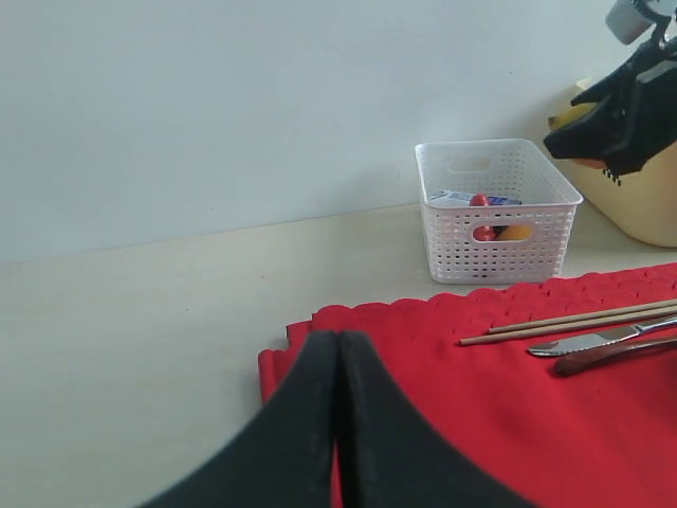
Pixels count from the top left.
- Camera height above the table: 0.300 meters
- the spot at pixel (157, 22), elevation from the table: 0.269 meters
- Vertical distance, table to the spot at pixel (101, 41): 0.254 meters
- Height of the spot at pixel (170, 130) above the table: 0.146 meters
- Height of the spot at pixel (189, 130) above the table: 0.144 meters
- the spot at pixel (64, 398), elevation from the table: 0.000 meters
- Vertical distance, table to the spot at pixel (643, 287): 0.017 meters
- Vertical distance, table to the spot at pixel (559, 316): 0.016 meters
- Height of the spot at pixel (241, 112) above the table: 0.160 meters
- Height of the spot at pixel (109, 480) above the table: 0.000 meters
